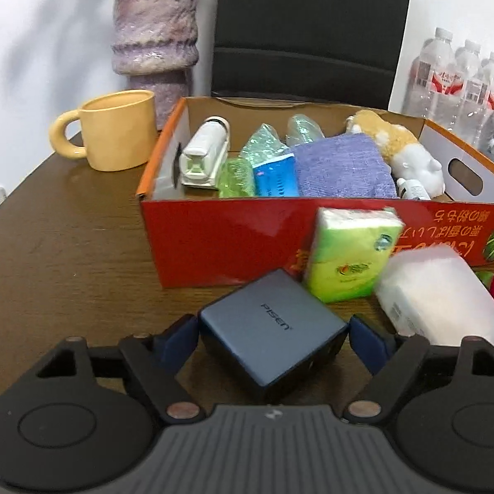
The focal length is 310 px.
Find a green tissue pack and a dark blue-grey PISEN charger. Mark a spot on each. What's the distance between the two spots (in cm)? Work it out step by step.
Green tissue pack: at (353, 249), depth: about 16.5 cm
Dark blue-grey PISEN charger: at (270, 317), depth: about 15.0 cm
Offset across the image: about 5.5 cm
Depth offset = 16.5 - 15.0 = 1.5 cm
Total distance = sqrt(offset across the image^2 + depth offset^2) = sqrt(5.5^2 + 1.5^2) = 5.7 cm
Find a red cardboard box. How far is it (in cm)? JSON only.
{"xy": [216, 237], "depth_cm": 16.9}
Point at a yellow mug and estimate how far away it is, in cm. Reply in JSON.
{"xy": [120, 129], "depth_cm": 28.8}
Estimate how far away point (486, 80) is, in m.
0.43
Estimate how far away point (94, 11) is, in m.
0.36
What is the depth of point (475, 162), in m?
0.30
